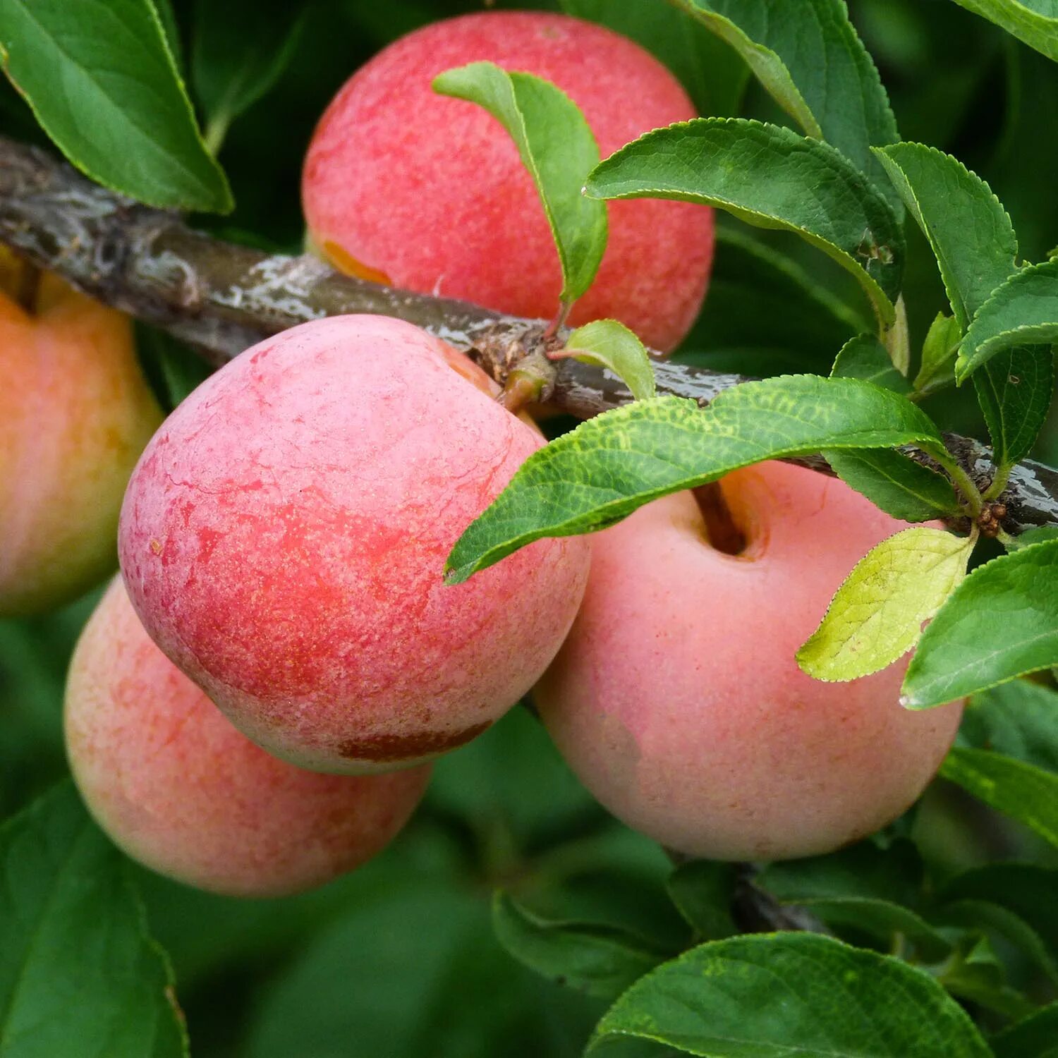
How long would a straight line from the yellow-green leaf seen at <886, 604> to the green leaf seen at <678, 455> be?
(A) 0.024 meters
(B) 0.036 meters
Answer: (B) 0.036 meters
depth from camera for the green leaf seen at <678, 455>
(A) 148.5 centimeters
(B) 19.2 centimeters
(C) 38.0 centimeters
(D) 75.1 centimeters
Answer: (B) 19.2 centimeters
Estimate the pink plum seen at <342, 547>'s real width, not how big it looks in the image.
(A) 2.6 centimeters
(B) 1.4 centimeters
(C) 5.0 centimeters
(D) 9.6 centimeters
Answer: (C) 5.0 centimeters
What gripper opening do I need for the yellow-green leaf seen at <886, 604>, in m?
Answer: 0.011 meters
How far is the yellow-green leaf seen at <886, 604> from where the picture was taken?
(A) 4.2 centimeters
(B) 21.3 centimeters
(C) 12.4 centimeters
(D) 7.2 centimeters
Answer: (B) 21.3 centimeters
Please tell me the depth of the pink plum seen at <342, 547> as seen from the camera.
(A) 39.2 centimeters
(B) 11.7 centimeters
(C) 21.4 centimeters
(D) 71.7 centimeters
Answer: (C) 21.4 centimeters
